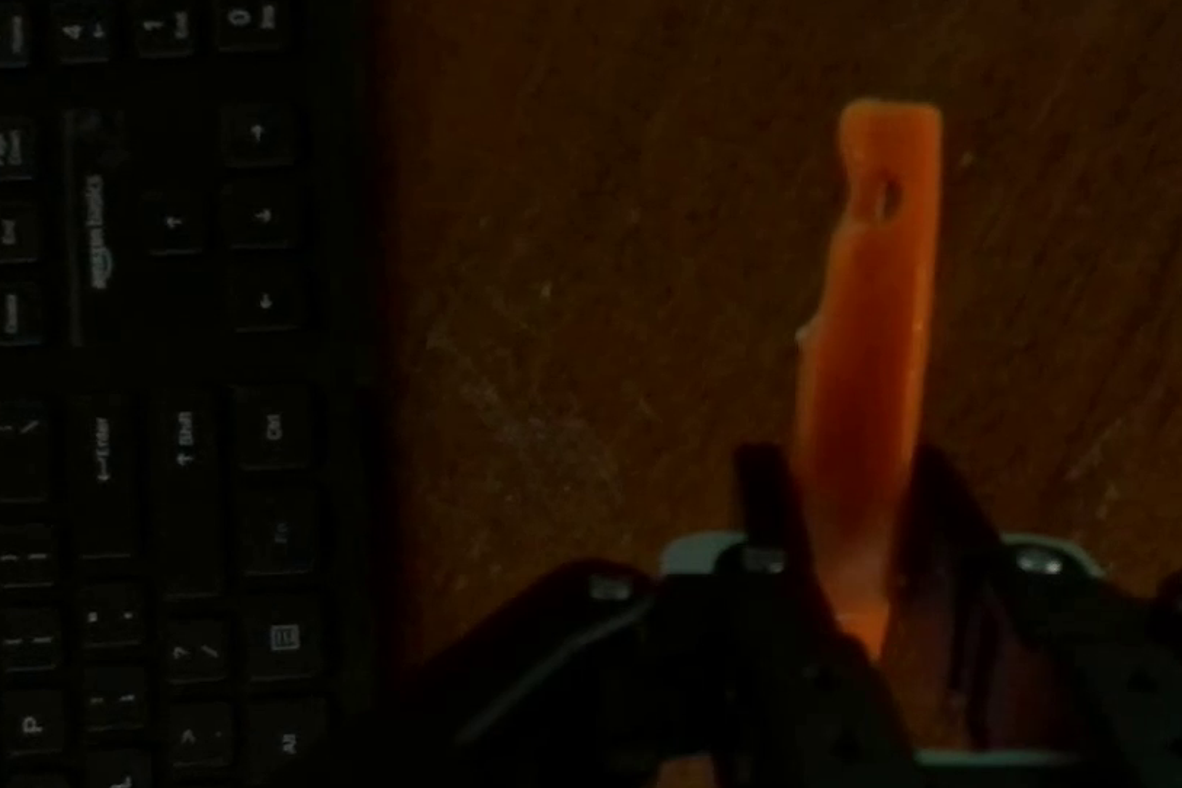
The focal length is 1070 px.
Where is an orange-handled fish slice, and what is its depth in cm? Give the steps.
Location: (868, 332)
Edge pixels: (800, 369), (923, 383)
Size in the image = sqrt((923 - 800)^2 + (383 - 369)^2) = 124 px
Real size: about 1.8 cm
Distance = focal length * real size / size in the image = 1070 * 1.8 / 124 = 15.5 cm
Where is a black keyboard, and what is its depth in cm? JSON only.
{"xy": [86, 234], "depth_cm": 24.7}
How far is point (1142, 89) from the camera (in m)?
0.24
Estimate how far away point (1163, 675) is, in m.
0.10
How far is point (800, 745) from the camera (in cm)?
8.8
